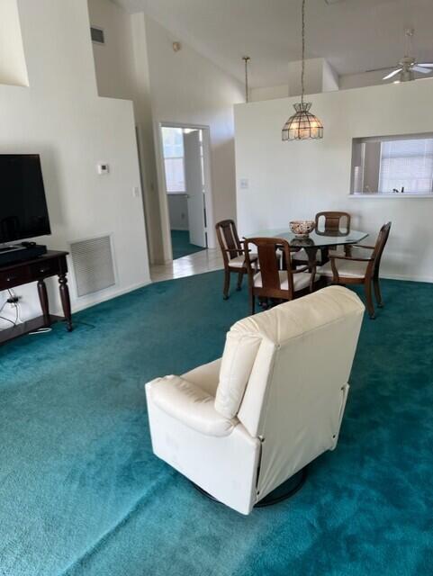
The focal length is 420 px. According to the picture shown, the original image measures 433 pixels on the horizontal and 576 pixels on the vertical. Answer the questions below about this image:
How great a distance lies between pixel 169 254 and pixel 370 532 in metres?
5.40

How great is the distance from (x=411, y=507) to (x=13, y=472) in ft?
6.21

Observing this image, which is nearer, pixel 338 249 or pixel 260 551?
pixel 260 551

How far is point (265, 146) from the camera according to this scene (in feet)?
18.7

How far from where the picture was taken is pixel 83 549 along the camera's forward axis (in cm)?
165

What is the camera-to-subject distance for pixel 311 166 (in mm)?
5465

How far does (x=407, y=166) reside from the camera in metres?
7.05

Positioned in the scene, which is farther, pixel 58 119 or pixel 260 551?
pixel 58 119

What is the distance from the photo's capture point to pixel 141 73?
5863 mm

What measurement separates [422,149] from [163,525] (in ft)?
23.0

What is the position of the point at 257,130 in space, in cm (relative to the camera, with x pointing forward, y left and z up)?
(570, -55, 216)

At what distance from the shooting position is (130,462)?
83.8 inches

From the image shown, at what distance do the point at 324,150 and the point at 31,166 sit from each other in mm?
3522

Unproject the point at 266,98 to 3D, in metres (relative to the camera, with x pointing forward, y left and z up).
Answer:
(8.23, -1.00, 3.74)

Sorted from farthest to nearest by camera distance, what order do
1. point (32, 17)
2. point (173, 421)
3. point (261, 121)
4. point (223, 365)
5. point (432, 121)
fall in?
point (261, 121) > point (432, 121) > point (32, 17) > point (173, 421) > point (223, 365)

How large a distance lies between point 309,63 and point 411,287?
12.5 feet

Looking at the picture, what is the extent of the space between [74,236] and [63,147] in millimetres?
881

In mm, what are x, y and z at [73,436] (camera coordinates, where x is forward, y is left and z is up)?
(2361, 811, -844)

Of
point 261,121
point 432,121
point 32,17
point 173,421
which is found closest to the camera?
point 173,421

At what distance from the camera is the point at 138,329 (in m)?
3.90

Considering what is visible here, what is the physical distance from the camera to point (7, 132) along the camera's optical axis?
11.8ft

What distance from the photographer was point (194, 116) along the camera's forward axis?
683 centimetres

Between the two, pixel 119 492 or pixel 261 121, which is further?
pixel 261 121
